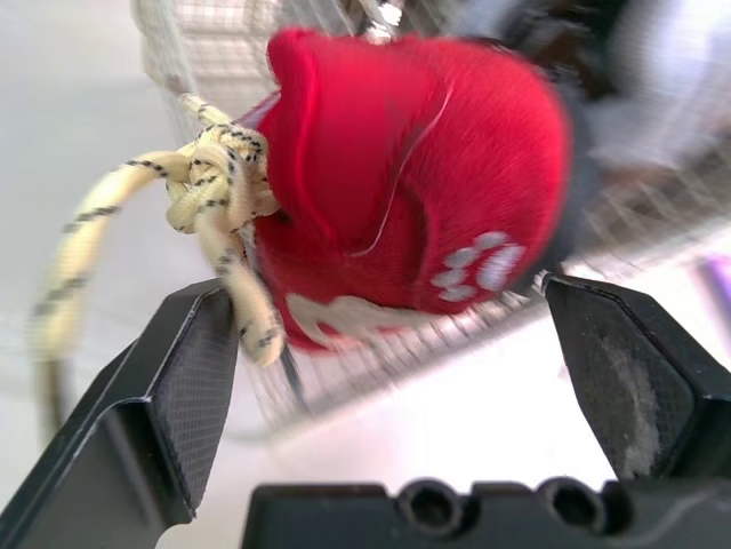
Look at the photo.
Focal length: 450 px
[request] I need to know which of the spot at x=337, y=303 and the white paw-print emblem at x=480, y=263 is farther from the camera.
[reply] spot at x=337, y=303
[request] Tell me how far it is between the white paw-print emblem at x=480, y=263 and the spot at x=479, y=387. I need it in centimeters. Just the number.
[reply] 19.1
[request] what depth is the spot at x=247, y=281 at
I need it in centimeters. Just the number.
[reply] 8.8
[request] Which sits closer to the camera, the spot at x=390, y=184 or the spot at x=479, y=387, in this frame?
[reply] spot at x=390, y=184
[request] Depth comparison between the spot at x=375, y=402 and the spot at x=544, y=18: which is farther?
[reply] spot at x=375, y=402
